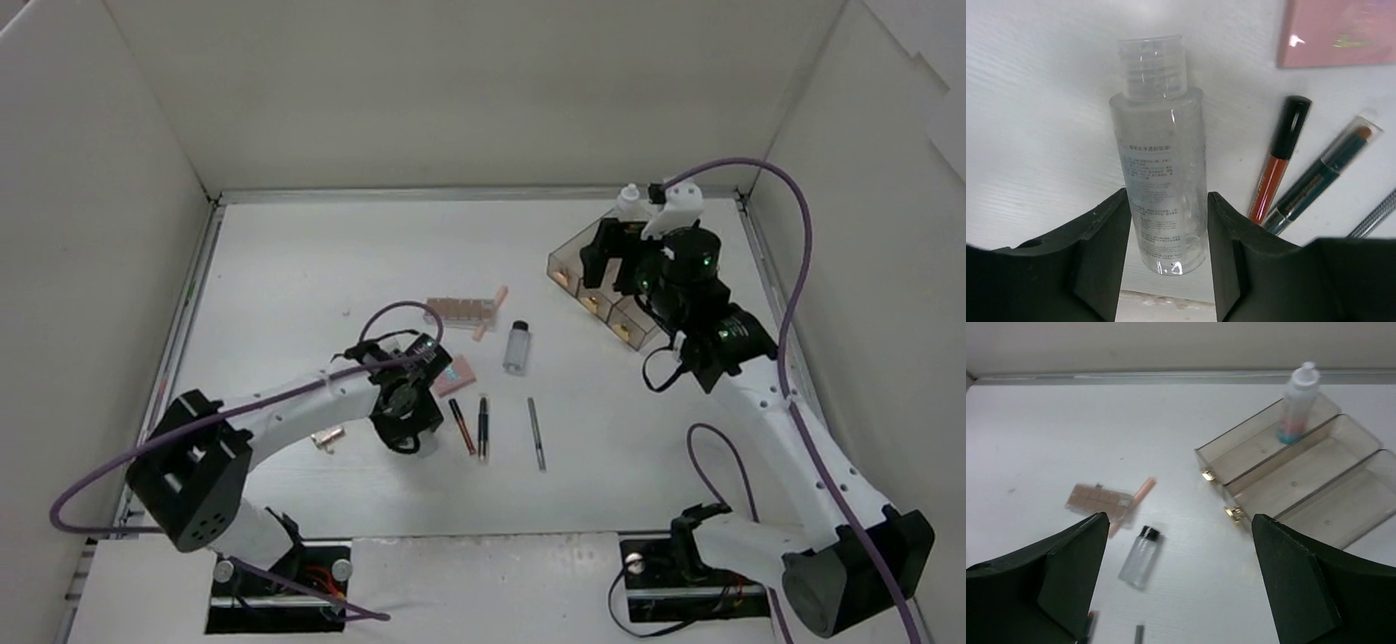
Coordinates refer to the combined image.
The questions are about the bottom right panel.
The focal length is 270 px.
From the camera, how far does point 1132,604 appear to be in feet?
1.331

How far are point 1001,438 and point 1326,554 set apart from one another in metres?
0.719

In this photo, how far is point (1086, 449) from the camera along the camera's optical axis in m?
0.552

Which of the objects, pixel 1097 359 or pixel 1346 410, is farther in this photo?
pixel 1097 359

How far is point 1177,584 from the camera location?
15.97 inches

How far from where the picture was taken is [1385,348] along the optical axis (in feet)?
1.569

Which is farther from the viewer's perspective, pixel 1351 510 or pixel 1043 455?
pixel 1043 455

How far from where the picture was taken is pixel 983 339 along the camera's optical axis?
2.072ft

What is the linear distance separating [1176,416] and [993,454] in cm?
42.7

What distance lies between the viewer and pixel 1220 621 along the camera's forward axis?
373mm

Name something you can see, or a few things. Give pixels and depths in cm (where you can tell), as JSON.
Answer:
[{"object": "black-capped clear bottle", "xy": [1141, 557]}, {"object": "white bottle", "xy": [1298, 402], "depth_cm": 37.1}, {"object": "smoky three-compartment tray", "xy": [1288, 480], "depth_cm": 43.9}, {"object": "brown palette", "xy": [1098, 502], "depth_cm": 47.2}, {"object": "peach stick", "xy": [1144, 488], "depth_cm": 48.1}]

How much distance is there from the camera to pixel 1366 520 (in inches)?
15.40

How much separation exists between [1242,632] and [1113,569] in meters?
0.218

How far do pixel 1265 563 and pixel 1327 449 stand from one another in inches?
15.77

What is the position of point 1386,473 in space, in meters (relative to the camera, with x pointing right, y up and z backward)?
(0.317, 0.012, -0.398)

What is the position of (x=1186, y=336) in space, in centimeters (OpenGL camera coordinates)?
(1.6, 29.4, -52.8)

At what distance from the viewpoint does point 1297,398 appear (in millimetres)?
367

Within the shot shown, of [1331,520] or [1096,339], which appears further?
[1096,339]
